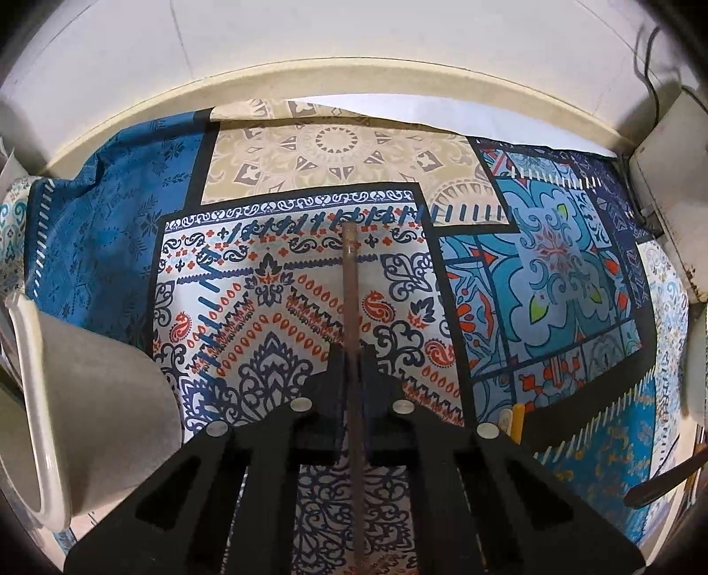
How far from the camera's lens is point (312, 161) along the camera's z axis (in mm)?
169

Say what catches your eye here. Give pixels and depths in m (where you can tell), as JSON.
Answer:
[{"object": "yellow stick", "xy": [515, 420], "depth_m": 0.115}, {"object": "white utensil cup", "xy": [88, 407]}, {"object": "patterned mat", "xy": [553, 266], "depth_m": 0.153}, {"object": "thin brown chopstick", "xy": [349, 283], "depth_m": 0.136}]

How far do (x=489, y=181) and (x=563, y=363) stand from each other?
0.456ft

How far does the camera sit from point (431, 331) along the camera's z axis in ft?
0.439

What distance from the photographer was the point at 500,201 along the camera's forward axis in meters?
0.168

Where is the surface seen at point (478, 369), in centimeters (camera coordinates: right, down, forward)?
(6.5, 4.4, 12.8)

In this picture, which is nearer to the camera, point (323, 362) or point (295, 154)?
point (323, 362)

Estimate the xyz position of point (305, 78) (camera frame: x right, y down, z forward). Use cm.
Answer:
(-3.7, -15.9, 16.3)

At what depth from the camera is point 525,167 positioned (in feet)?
0.605

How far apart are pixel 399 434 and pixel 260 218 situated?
135mm

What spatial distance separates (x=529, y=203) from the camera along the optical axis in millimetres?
170

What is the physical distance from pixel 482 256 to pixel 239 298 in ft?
0.464

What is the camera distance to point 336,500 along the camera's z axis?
0.102 m

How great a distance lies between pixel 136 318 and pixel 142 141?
16.3 centimetres

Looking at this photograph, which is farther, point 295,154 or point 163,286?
point 295,154

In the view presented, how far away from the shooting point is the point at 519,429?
113 mm

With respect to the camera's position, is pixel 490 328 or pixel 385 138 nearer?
pixel 490 328

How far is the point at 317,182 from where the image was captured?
163mm
